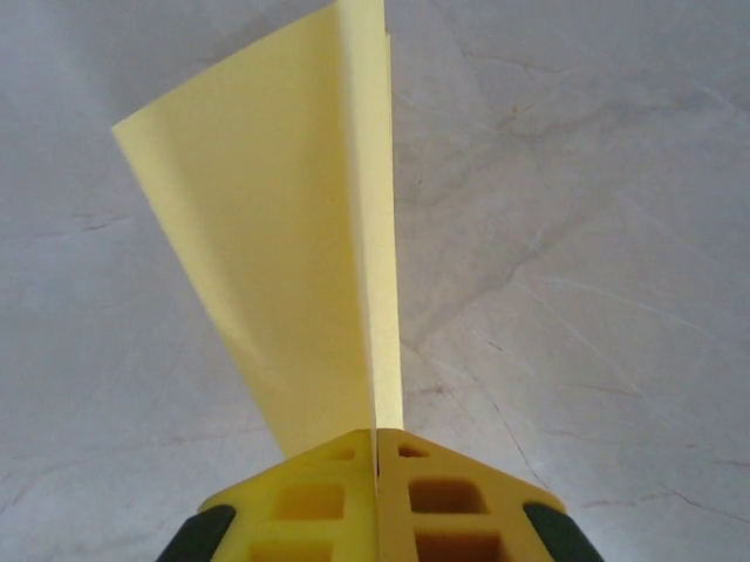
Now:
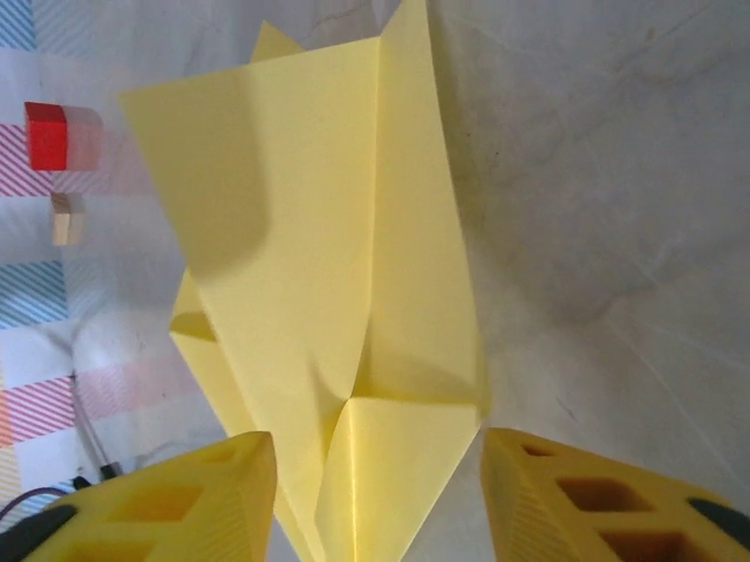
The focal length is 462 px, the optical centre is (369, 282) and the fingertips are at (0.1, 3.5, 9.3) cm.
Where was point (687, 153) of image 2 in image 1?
[544, 177]
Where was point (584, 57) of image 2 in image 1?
[476, 119]
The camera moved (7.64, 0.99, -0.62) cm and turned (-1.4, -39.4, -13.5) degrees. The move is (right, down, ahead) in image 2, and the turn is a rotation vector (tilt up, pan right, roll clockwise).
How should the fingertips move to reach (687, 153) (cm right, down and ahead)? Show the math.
Match in image 1: (544, 177)
Lens distortion: small
With the camera's turn undone = (544, 177) rotated by (1.4, 39.4, 13.5) degrees = (1234, 209)
Shift in x = 1234 - 687 = 547 px
Pixels from centre = 1234 - 369 = 865 px
Depth = (focal length × move right - pixels from centre × move ahead) / shift = (462 × 7.64 - 865 × (-0.62)) / 547 = (3529.68 - (-536.3)) / 547 = 4065.98 / 547 = 7.4 cm
Right of the camera = (x - centre x) × depth / focal length = (687 - 369) × 7.4 / 462 = 5.1 cm
Down from the camera = (y - centre y) × depth / focal length = (153 - 282) × 7.4 / 462 = -2.1 cm
Offset = (right, down, depth) - fingertips = (5.1, -2.1, 7.4) - (0.1, 3.5, 9.3) = (5.0, -5.6, -1.9) cm
Between the fingers? no
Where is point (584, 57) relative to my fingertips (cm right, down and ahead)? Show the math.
Match in image 1: (476, 119)
Lens distortion: small
With the camera's turn undone = (476, 119) rotated by (1.4, 39.4, 13.5) degrees = (1052, 98)
Shift in x = 1052 - 584 = 468 px
Pixels from centre = 1052 - 369 = 683 px
Depth = (focal length × move right - pixels from centre × move ahead) / shift = (462 × 7.64 - 683 × (-0.62)) / 468 = (3529.68 - (-423.46)) / 468 = 3953.14 / 468 = 8.4 cm
Right of the camera = (x - centre x) × depth / focal length = (584 - 369) × 8.4 / 462 = 3.9 cm
Down from the camera = (y - centre y) × depth / focal length = (57 - 282) × 8.4 / 462 = -4.1 cm
Offset = (right, down, depth) - fingertips = (3.9, -4.1, 8.4) - (0.1, 3.5, 9.3) = (3.8, -7.6, -0.9) cm
Between the fingers? no
